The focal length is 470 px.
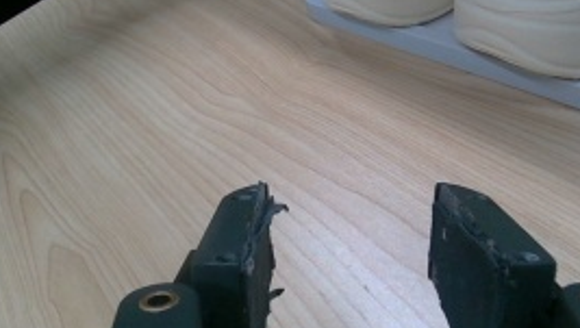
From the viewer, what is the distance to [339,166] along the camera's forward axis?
22.7 centimetres

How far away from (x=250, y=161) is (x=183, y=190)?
38mm

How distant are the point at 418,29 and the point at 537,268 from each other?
214 mm

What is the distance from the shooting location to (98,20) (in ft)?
1.363

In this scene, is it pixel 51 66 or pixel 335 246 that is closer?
pixel 335 246

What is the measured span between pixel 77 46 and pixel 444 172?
0.320m

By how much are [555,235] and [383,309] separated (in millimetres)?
71

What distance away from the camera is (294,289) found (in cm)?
19.0

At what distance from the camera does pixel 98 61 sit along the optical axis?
0.368 metres

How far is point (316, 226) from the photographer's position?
207mm

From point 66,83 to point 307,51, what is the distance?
0.187 m

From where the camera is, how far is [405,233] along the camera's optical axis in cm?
19.1

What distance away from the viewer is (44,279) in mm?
236

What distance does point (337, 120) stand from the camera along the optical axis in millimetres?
248

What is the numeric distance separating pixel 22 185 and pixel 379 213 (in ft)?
0.720

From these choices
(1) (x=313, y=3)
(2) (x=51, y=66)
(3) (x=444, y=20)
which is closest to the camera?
(3) (x=444, y=20)

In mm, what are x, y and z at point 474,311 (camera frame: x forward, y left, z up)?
(79, -32, -26)

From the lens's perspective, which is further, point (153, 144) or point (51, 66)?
point (51, 66)

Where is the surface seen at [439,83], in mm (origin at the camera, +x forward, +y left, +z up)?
(243, -78, 41)

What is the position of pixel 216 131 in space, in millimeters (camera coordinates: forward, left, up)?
(272, 41, 18)

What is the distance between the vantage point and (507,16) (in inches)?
7.57

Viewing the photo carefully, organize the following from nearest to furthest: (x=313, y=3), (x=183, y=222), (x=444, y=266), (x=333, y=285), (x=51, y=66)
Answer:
(x=444, y=266) < (x=333, y=285) < (x=183, y=222) < (x=313, y=3) < (x=51, y=66)

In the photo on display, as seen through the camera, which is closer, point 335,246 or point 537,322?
point 537,322
